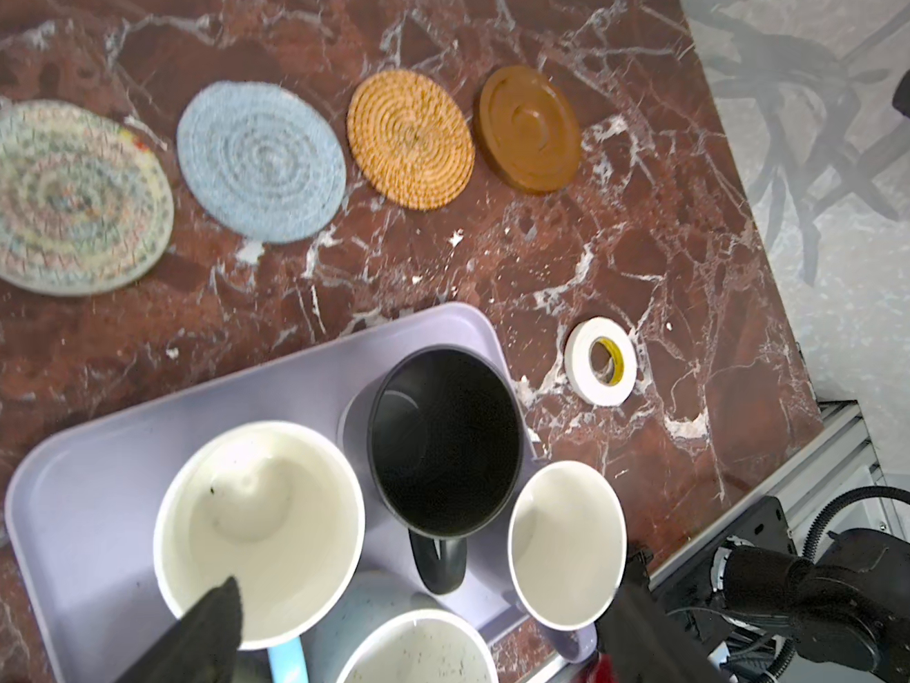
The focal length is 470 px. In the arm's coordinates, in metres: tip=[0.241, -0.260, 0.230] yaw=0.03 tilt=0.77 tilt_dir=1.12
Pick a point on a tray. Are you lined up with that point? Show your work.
Tray: pixel (99, 459)
Spot straight below the gripper: (274, 504)
Gap right in the image ≈ -0.094 m
Gap up in the image ≈ 0.026 m
Image right, in the arm's axes = (cos(yaw), sin(yaw)) = (cos(0.03), sin(0.03)) = (1.000, 0.030)
Image up, in the arm's axes = (-sin(yaw), cos(yaw)) = (-0.030, 1.000)
Move = gap right × image right + gap up × image up = -0.094 × (1.000, 0.030) + 0.026 × (-0.030, 1.000) = (-0.095, 0.023) m
New position = tip + move = (0.241, -0.260) + (-0.095, 0.023) = (0.146, -0.237) m
Distance to move = √((-0.095)² + 0.023²) = 0.098 m
Lined up (within 0.02 m)? 0.098 ≥ 0.02, so no
